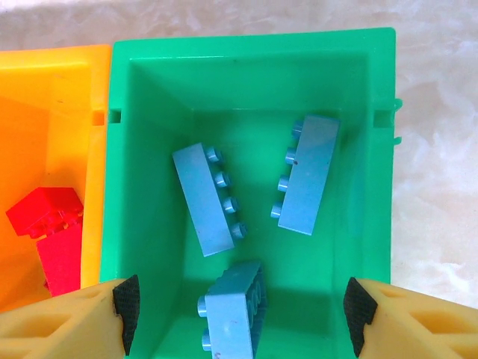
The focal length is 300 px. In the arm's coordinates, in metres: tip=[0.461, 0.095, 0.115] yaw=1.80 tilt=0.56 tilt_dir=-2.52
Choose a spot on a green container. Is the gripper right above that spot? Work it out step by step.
Green container: pixel (231, 93)
Going straight down, the gripper lands at: (275, 246)
Gap right in the picture ~ -0.020 m
Gap up in the picture ~ 0.091 m
Picture right, in the arm's axes = (cos(yaw), sin(yaw)) = (cos(1.80), sin(1.80)) = (-0.227, 0.974)
Picture up, in the arm's axes = (-sin(yaw), cos(yaw)) = (-0.974, -0.227)
Move = gap right * picture right + gap up * picture up = -0.020 * (-0.227, 0.974) + 0.091 * (-0.974, -0.227) = (-0.084, -0.040) m
Goal = tip + move = (0.461, 0.095) + (-0.084, -0.040) = (0.377, 0.055) m
Distance to move = sqrt((-0.084)**2 + (-0.040)**2) = 0.093 m
Lined up (within 0.02 m)? 0.093 >= 0.02, so no
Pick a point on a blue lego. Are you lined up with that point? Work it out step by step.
Blue lego: pixel (316, 134)
Going straight down, the gripper lands at: (275, 246)
Gap right in the picture ~ 0.025 m
Gap up in the picture ~ 0.065 m
Picture right, in the arm's axes = (cos(yaw), sin(yaw)) = (cos(1.80), sin(1.80)) = (-0.227, 0.974)
Picture up, in the arm's axes = (-sin(yaw), cos(yaw)) = (-0.974, -0.227)
Move = gap right * picture right + gap up * picture up = 0.025 * (-0.227, 0.974) + 0.065 * (-0.974, -0.227) = (-0.069, 0.010) m
Goal = tip + move = (0.461, 0.095) + (-0.069, 0.010) = (0.392, 0.105) m
Distance to move = sqrt((-0.069)**2 + 0.010**2) = 0.070 m
Lined up (within 0.02 m)? 0.070 >= 0.02, so no
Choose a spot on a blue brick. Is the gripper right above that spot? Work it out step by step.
Blue brick: pixel (205, 183)
Going straight down, the gripper lands at: (275, 246)
Gap right in the picture ~ -0.037 m
Gap up in the picture ~ 0.040 m
Picture right, in the arm's axes = (cos(yaw), sin(yaw)) = (cos(1.80), sin(1.80)) = (-0.227, 0.974)
Picture up, in the arm's axes = (-sin(yaw), cos(yaw)) = (-0.974, -0.227)
Move = gap right * picture right + gap up * picture up = -0.037 * (-0.227, 0.974) + 0.040 * (-0.974, -0.227) = (-0.031, -0.045) m
Goal = tip + move = (0.461, 0.095) + (-0.031, -0.045) = (0.430, 0.050) m
Distance to move = sqrt((-0.031)**2 + (-0.045)**2) = 0.055 m
Lined up (within 0.02 m)? 0.055 >= 0.02, so no
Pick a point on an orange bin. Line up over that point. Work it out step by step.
Orange bin: pixel (54, 90)
Going straight down, the gripper lands at: (275, 246)
Gap right in the picture ~ -0.125 m
Gap up in the picture ~ 0.096 m
Picture right, in the arm's axes = (cos(yaw), sin(yaw)) = (cos(1.80), sin(1.80)) = (-0.227, 0.974)
Picture up, in the arm's axes = (-sin(yaw), cos(yaw)) = (-0.974, -0.227)
Move = gap right * picture right + gap up * picture up = -0.125 * (-0.227, 0.974) + 0.096 * (-0.974, -0.227) = (-0.065, -0.144) m
Goal = tip + move = (0.461, 0.095) + (-0.065, -0.144) = (0.396, -0.049) m
Distance to move = sqrt((-0.065)**2 + (-0.144)**2) = 0.158 m
Lined up already (within 0.02 m)? 0.158 >= 0.02, so no
